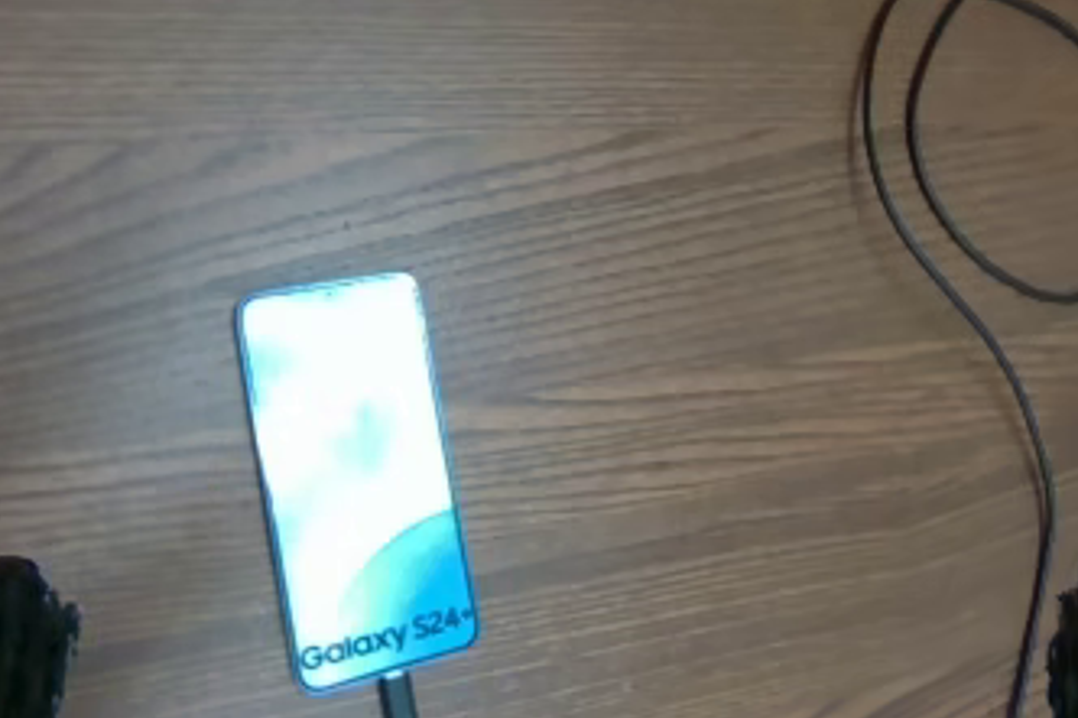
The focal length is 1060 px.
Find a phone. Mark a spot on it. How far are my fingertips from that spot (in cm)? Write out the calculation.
Where the fingertips would meet: pixel (563, 619), depth ≈ 9.5 cm
Phone: pixel (336, 362), depth ≈ 43.2 cm
Forward = object depth - fingertip depth = 43.2 - 9.5 = 33.7 cm
Right of the fingertips ≈ -9.6 cm
Down from the fingertips ≈ 1.4 cm
Total distance = sqrt(forward^2 + right^2 + down^2) = sqrt(33.7^2 + (-9.6)^2 + 1.4^2) = 35.1 cm
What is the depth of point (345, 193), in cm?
45.5
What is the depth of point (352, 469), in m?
0.428
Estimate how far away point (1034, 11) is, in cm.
64.0
